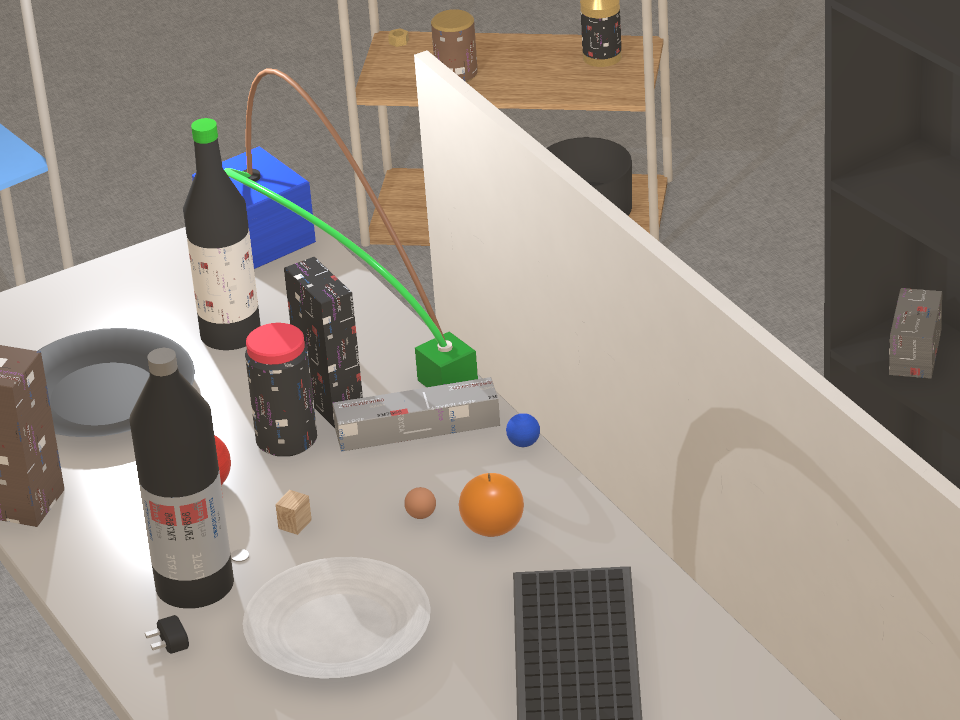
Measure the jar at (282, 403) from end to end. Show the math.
Actual size: about 15.8 cm
Edges: (272, 323), (289, 455)
Size in pixels = sqrt((289 - 272)^2 + (455 - 323)^2) = 133 px
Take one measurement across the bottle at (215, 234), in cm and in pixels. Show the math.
Actual size: about 7.3 cm
Edges: (187, 238), (248, 230)
Size in pixels = sqrt((248 - 187)^2 + (238 - 230)^2) = 62 px
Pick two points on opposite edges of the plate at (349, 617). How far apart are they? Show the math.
Actual size: about 20.2 cm
Edges: (244, 617), (429, 617)
Size in pixels = 429 - 244 = 185 px
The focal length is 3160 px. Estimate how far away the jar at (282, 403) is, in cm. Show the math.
Depth = focal length * actual size / size in pixels = 3160 * 15.8 / 133 = 375.4 cm
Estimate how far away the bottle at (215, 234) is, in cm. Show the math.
Depth = focal length * actual size / size in pixels = 3160 * 7.3 / 62 = 372.1 cm
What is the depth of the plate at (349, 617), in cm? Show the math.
Depth = focal length * actual size / size in pixels = 3160 * 20.2 / 185 = 345.0 cm
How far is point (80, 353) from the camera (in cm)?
388.7
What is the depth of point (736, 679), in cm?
333.9
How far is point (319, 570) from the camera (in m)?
3.50
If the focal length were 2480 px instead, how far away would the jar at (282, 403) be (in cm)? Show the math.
Depth = focal length * actual size / size in pixels = 2480 * 15.8 / 133 = 294.6 cm
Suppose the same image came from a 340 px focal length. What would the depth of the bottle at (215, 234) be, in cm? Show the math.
Depth = focal length * actual size / size in pixels = 340 * 7.3 / 62 = 40.0 cm
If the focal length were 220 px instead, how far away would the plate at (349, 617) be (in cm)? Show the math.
Depth = focal length * actual size / size in pixels = 220 * 20.2 / 185 = 24.0 cm
